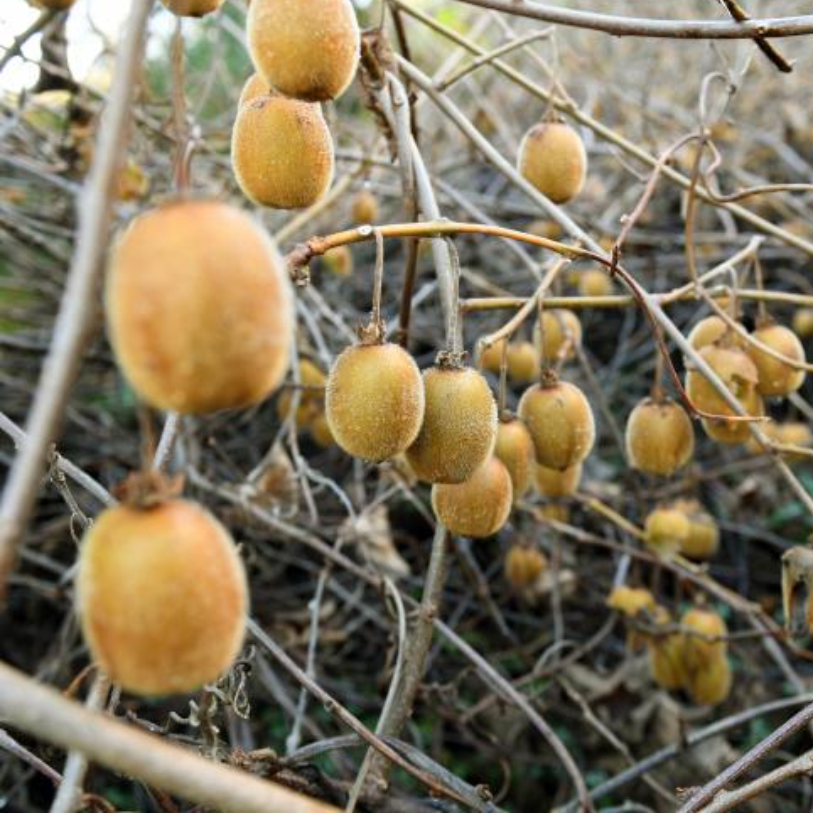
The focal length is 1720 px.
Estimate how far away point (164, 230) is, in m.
0.397
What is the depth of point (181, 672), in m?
0.422
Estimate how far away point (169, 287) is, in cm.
39.5
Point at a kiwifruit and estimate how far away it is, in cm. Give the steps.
Position in the image: (198, 307)
Edge pixels: (174, 203), (223, 407)
Size in pixels = sqrt((223 - 174)**2 + (407 - 203)**2) = 210 px
True size ~ 4.9 cm
Depth = focal length * true size / size in pixels = 1720 * 4.9 / 210 = 40.1 cm
